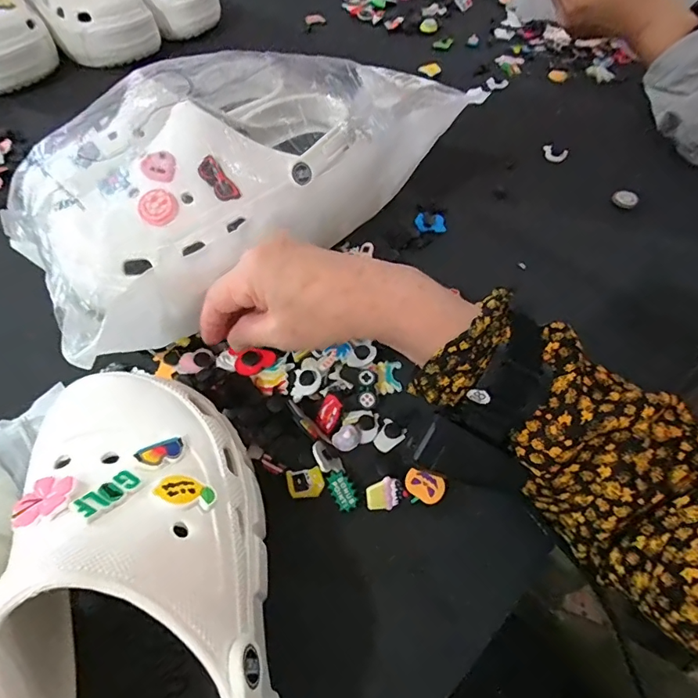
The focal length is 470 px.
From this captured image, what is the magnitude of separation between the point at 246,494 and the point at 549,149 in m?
0.492

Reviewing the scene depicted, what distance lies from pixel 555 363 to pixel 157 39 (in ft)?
2.219

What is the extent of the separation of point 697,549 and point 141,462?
269mm

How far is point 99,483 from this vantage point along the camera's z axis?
210 mm

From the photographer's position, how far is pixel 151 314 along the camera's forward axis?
0.313 m

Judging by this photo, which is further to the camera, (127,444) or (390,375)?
(390,375)

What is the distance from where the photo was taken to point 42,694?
0.601 ft

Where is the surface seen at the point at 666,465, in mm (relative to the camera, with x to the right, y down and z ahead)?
(166, 61, 245)

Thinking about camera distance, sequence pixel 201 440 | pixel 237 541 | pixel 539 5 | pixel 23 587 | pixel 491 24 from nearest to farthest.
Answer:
pixel 23 587, pixel 237 541, pixel 201 440, pixel 539 5, pixel 491 24

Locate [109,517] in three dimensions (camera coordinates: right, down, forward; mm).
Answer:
(-100, 71, 195)

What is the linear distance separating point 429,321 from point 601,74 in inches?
23.51

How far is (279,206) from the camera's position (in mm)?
340

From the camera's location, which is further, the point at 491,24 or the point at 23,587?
the point at 491,24

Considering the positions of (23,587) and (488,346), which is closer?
(23,587)

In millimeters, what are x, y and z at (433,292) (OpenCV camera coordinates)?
(48, -32, 262)

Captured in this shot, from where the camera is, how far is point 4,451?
0.296 meters

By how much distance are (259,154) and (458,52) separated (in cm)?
49.9

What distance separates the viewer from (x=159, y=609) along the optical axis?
0.174 meters

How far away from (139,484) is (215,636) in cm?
7.4

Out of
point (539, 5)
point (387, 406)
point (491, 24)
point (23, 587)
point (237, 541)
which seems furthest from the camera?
point (491, 24)

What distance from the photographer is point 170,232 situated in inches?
12.52

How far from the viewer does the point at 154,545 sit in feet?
0.635

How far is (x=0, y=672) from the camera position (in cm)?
16.1
